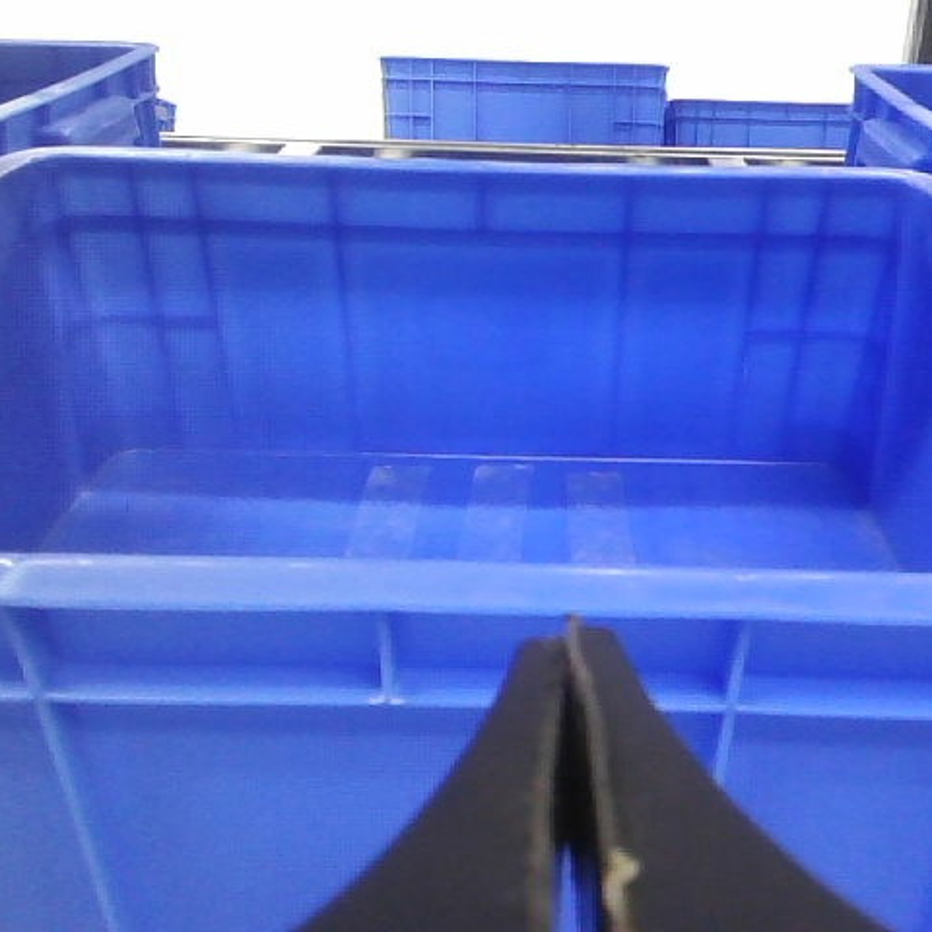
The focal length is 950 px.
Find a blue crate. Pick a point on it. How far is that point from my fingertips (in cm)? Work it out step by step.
Where the fingertips would meet: at (568, 704), depth ≈ 11.7 cm
Blue crate: at (435, 98), depth ≈ 122.7 cm
Forward = object depth - fingertip depth = 122.7 - 11.7 = 111.0 cm
Right of the fingertips ≈ -16.4 cm
Down from the fingertips ≈ -47.9 cm
Straight-line distance = √(forward² + right² + down²) = √(111.0² + (-16.4)² + (-47.9)²) = 122.0 cm
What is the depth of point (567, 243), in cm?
44.2
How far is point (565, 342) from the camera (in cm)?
46.6
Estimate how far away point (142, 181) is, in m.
0.432
